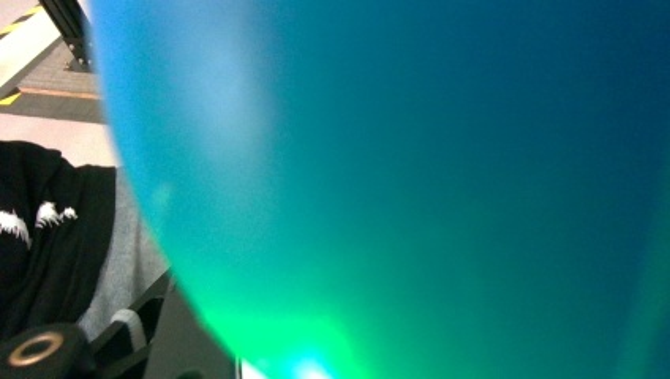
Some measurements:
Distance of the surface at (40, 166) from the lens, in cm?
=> Maybe 34.6 cm.
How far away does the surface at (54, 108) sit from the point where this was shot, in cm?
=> 130.1 cm or so.
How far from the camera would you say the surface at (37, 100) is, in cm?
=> It's about 132.6 cm away.
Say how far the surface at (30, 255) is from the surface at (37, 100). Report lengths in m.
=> About 1.437 m, straight-line.
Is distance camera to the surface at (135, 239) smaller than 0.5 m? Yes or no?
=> yes
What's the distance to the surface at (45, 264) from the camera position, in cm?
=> Its depth is about 28.5 cm.
